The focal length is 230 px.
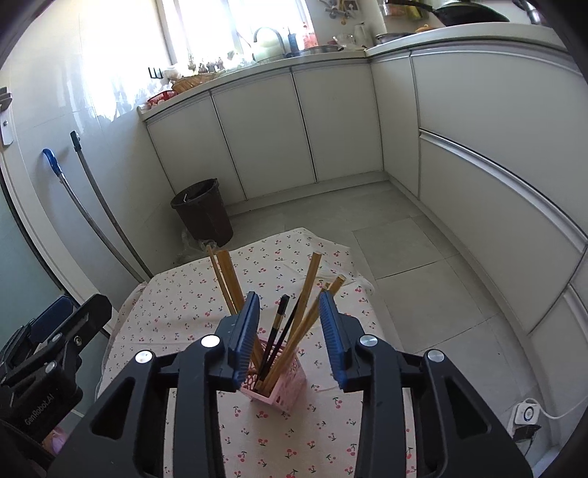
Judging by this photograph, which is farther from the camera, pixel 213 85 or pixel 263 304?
pixel 213 85

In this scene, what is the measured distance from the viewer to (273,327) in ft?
0.747

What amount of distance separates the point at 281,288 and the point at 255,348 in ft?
0.628

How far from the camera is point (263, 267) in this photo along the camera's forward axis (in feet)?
1.672

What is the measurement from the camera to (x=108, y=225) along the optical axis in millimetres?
604

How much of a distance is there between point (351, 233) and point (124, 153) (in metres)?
1.088

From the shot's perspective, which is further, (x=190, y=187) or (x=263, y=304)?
(x=190, y=187)

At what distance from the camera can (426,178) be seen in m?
0.767

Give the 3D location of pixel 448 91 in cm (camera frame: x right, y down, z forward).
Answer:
(47.1, -45.1, 43.0)

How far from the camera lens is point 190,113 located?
918mm

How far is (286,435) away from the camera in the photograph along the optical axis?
228 millimetres

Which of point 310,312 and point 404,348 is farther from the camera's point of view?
point 404,348

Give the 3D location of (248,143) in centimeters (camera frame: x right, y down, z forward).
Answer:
(-20.7, -50.0, 105.5)

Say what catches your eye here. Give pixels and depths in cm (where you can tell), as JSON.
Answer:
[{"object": "white power strip", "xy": [526, 412]}, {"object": "chopstick tops", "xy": [307, 291], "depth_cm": 20.8}, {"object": "basket", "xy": [283, 390], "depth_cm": 22.5}]

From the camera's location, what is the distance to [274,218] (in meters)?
1.206

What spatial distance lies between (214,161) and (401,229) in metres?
0.971

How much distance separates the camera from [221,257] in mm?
260

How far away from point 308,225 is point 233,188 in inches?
18.37
